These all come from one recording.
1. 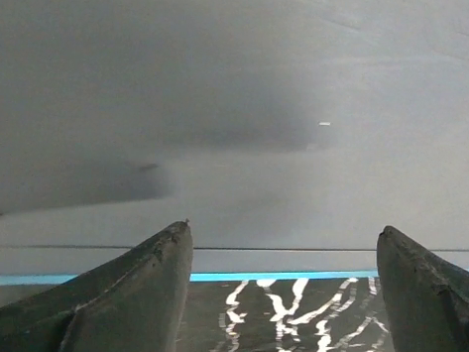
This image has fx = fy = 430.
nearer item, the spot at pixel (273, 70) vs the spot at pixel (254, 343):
spot at pixel (273, 70)
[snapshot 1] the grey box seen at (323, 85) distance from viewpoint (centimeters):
15
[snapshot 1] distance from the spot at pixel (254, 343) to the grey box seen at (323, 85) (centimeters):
23
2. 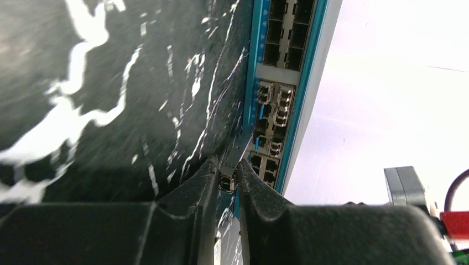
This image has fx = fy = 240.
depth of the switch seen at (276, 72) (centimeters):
16
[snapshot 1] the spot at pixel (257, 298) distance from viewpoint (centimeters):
29
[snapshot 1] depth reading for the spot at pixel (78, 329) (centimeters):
7
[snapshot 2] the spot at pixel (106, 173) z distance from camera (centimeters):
7
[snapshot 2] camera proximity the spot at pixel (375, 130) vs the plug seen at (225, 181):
plug seen at (225, 181)
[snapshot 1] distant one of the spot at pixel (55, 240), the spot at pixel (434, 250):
spot at pixel (434, 250)
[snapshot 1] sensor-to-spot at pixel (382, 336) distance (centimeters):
36
